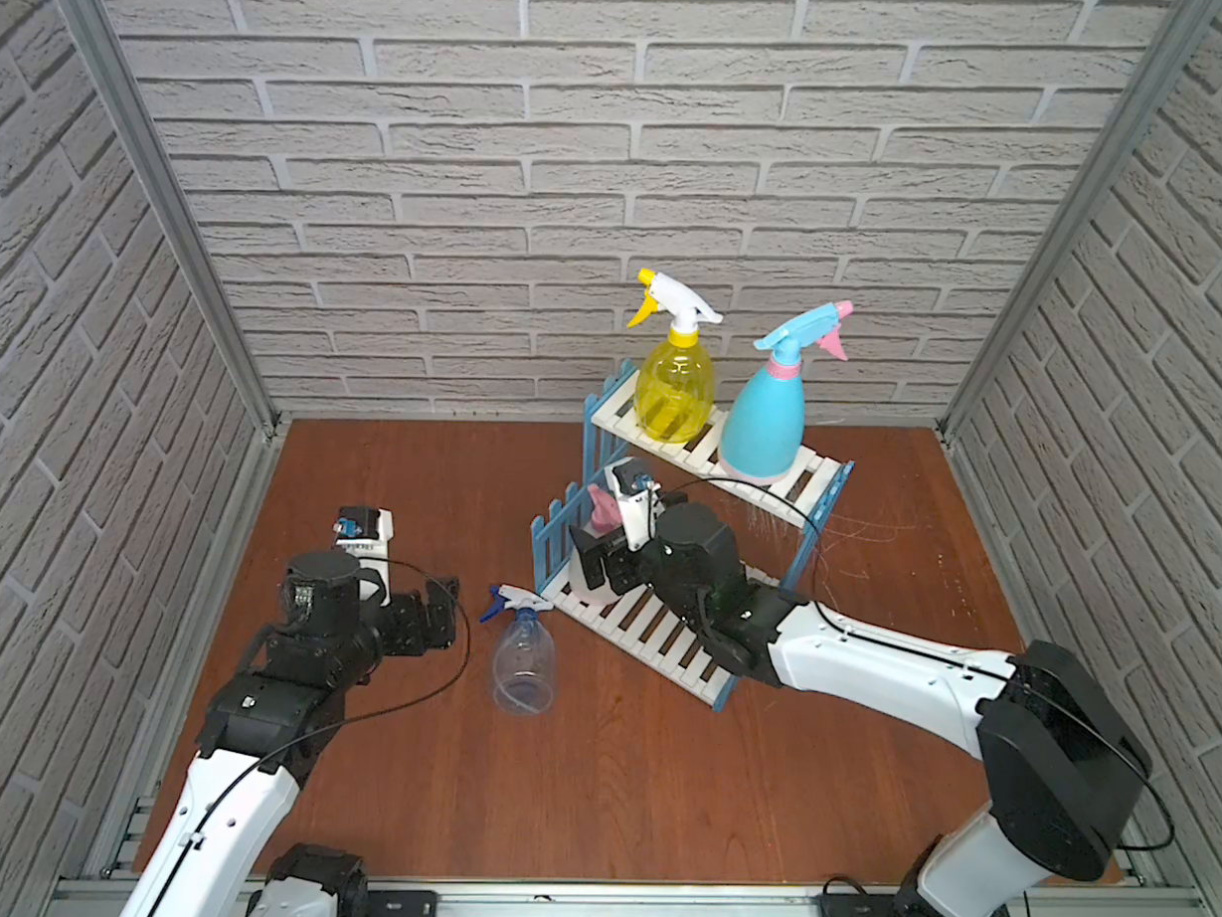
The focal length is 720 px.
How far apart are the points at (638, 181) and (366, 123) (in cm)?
34.9
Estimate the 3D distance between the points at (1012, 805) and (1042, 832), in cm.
2.3
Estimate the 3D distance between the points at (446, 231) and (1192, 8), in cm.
87.9
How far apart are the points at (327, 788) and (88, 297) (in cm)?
62.4
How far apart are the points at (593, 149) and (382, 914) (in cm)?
91.8
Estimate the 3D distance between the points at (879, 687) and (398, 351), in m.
0.884
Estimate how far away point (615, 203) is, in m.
0.969
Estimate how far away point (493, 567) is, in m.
1.048
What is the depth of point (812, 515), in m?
0.750
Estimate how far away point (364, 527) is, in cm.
65.7
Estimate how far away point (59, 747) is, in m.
0.773
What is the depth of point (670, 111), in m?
0.875
